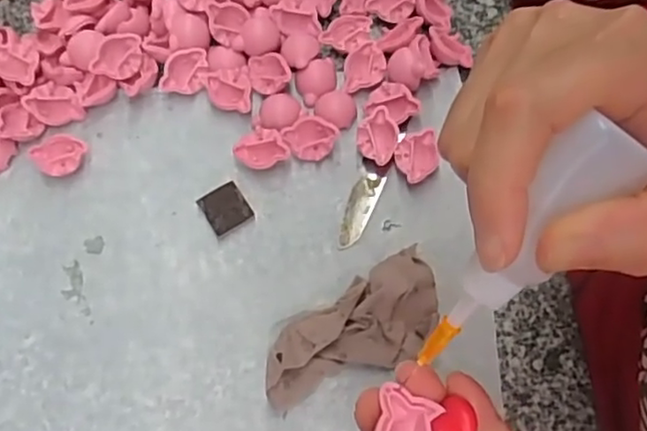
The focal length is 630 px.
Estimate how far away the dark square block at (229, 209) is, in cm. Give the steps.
Edge pixels: (213, 189), (237, 227)
Real size ≈ 2.9 cm
Size in the image = √((237 − 213)² + (227 − 189)²) = 45 px
Depth = focal length × real size ÷ size in the image = 630 × 2.9 ÷ 45 = 40.6 cm
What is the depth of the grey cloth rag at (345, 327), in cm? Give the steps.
Edge pixels: (266, 391), (435, 285)
Real size ≈ 11.7 cm
Size in the image = √((435 − 266)² + (391 − 285)²) = 199 px
Depth = focal length × real size ÷ size in the image = 630 × 11.7 ÷ 199 = 37.0 cm
